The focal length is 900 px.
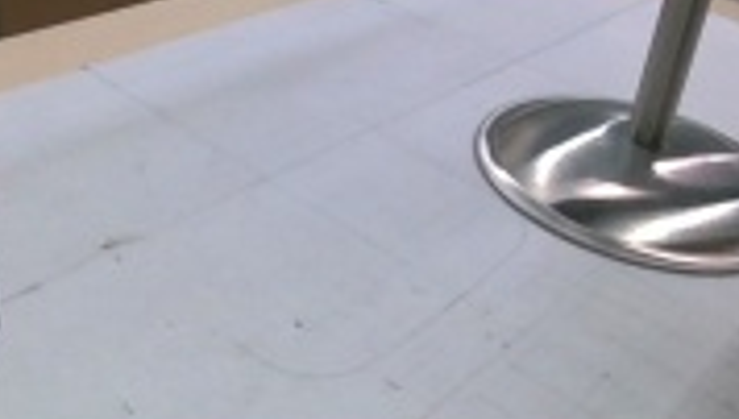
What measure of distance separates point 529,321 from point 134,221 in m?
0.153

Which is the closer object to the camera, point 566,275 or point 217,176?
point 566,275

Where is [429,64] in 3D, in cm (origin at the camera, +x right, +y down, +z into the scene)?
(3.4, -8.4, 51.5)

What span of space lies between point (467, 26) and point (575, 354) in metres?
0.303

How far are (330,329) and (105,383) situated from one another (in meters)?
0.077

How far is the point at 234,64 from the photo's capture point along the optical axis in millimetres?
481

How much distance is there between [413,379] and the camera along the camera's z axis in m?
0.300

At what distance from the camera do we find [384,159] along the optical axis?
0.417m

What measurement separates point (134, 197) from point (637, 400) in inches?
7.97

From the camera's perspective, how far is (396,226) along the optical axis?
0.373 m

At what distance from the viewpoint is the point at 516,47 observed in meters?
0.553

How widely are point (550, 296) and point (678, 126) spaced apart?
0.156 meters

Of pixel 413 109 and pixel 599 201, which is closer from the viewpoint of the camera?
pixel 599 201

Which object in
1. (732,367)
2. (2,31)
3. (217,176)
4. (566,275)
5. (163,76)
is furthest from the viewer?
(2,31)

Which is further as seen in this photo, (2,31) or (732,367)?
(2,31)

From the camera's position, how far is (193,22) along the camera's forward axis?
0.523 m

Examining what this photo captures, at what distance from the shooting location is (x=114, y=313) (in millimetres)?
305

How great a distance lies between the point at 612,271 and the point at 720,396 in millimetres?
67

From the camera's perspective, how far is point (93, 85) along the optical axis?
441 mm

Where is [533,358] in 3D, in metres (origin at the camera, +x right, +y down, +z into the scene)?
(0.055, 0.050, 0.317)

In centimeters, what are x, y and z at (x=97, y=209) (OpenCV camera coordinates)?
(-10.7, 0.0, 35.3)

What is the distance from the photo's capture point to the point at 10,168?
0.368 m

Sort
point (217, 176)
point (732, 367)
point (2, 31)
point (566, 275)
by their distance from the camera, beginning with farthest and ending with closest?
point (2, 31) → point (217, 176) → point (566, 275) → point (732, 367)
